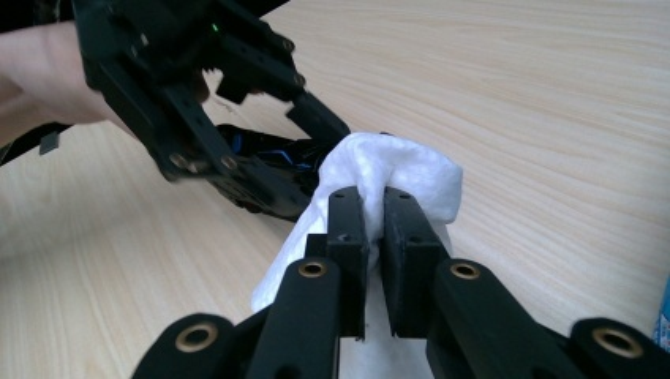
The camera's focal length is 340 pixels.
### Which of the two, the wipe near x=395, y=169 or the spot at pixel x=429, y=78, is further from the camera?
spot at pixel x=429, y=78

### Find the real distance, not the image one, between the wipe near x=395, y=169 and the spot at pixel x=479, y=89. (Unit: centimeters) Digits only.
21.1

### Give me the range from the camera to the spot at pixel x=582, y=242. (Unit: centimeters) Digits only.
18.0

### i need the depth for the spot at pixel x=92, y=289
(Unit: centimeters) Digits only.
24.4

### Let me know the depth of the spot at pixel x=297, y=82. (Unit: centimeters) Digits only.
19.7

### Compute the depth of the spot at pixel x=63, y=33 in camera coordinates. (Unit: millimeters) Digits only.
164

